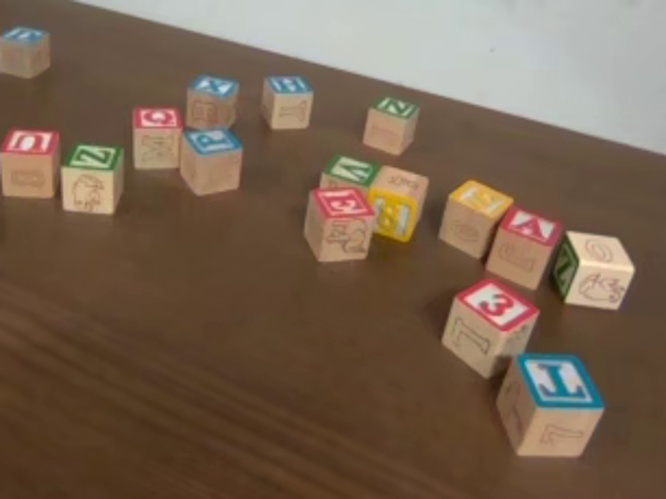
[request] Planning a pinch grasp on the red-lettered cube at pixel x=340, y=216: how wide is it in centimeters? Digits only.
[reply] 3.9
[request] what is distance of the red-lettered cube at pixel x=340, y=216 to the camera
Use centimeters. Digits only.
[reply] 39.2
